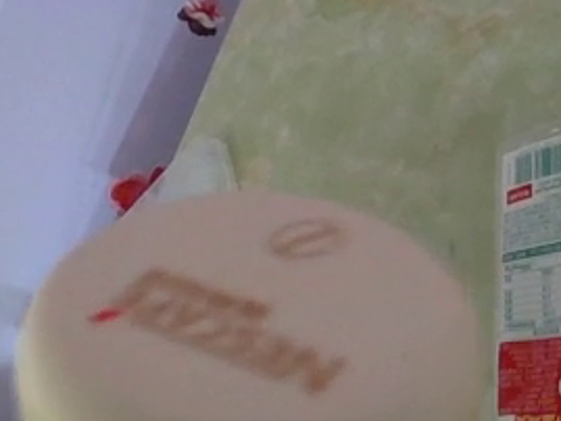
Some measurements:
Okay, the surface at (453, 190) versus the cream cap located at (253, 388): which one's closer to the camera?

cream cap located at (253, 388)

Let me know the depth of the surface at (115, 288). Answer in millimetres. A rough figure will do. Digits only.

65

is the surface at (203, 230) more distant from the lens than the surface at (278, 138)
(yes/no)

no

